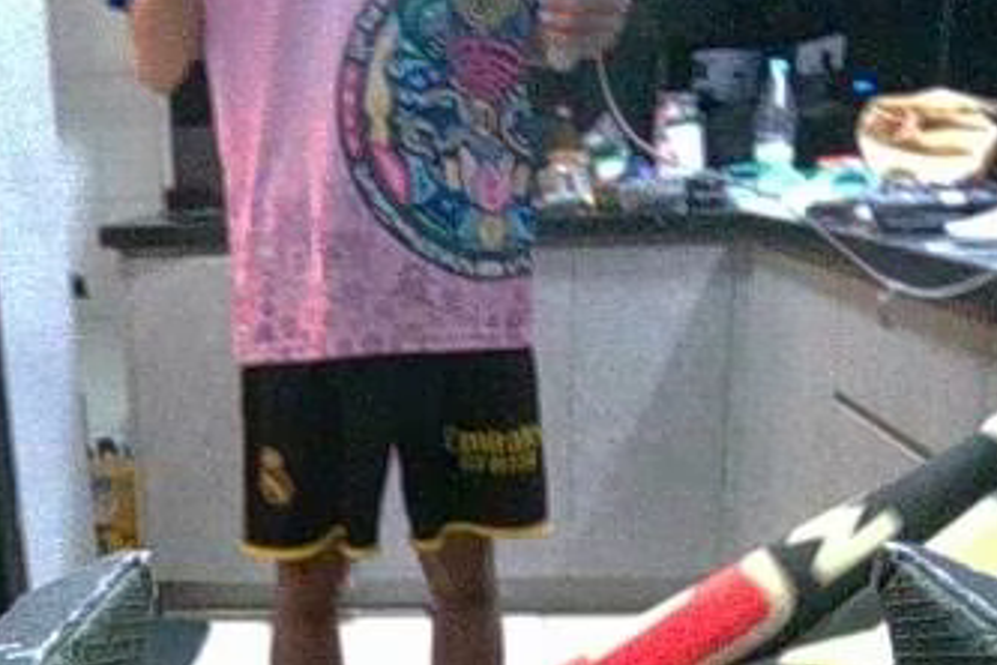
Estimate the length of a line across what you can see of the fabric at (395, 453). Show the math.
Actual size: about 33.0 cm
Opposite edges: (246, 465), (539, 442)
Size in the image = sqrt((539 - 246)^2 + (465 - 442)^2) = 294 px
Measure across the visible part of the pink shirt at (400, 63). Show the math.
Actual size: about 34.5 cm
Opposite edges: (207, 68), (527, 60)
Size in the image = sqrt((527 - 207)^2 + (68 - 60)^2) = 320 px
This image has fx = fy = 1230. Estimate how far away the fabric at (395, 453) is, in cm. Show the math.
Depth = focal length * actual size / size in the image = 1230 * 33.0 / 294 = 138.1 cm
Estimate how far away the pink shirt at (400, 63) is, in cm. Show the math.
Depth = focal length * actual size / size in the image = 1230 * 34.5 / 320 = 132.6 cm
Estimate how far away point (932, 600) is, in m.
0.10
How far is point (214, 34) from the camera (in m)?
1.32
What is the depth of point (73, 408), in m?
1.25
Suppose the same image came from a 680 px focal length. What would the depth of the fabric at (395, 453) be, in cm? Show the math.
Depth = focal length * actual size / size in the image = 680 * 33.0 / 294 = 76.3 cm
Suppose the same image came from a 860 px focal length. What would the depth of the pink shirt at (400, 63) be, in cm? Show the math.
Depth = focal length * actual size / size in the image = 860 * 34.5 / 320 = 92.7 cm
